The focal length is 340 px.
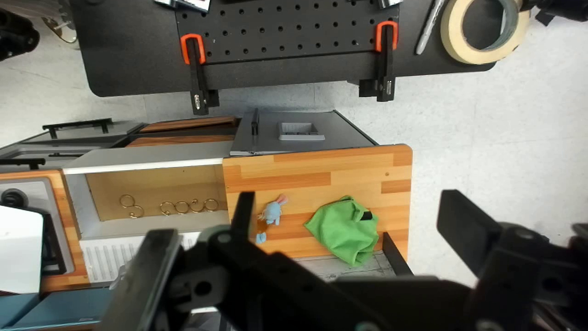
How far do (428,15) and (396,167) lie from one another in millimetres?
328

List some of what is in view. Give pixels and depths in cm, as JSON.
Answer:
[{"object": "tape roll", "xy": [477, 56], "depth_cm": 49.4}, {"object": "white sink", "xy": [110, 259], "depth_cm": 76.5}]

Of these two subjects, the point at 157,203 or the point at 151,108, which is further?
the point at 151,108

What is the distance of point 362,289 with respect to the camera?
0.092m

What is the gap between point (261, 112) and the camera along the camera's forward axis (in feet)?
3.928

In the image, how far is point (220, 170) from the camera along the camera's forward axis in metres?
0.824

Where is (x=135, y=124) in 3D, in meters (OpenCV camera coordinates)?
(-0.572, -0.150, 1.220)

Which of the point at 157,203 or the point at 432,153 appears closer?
the point at 157,203

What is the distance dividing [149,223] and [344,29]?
0.636 meters

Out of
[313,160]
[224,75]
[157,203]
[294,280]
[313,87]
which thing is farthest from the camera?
[313,87]

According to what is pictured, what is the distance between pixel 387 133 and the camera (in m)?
1.250

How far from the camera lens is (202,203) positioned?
0.858m

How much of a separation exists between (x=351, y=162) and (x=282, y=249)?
26.0 cm

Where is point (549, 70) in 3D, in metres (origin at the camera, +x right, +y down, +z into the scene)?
(0.891, -0.336, 1.176)

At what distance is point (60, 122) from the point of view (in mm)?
1218

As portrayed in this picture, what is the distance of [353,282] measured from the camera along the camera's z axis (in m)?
0.096

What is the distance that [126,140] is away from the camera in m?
0.972

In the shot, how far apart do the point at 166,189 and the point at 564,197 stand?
1.467 meters
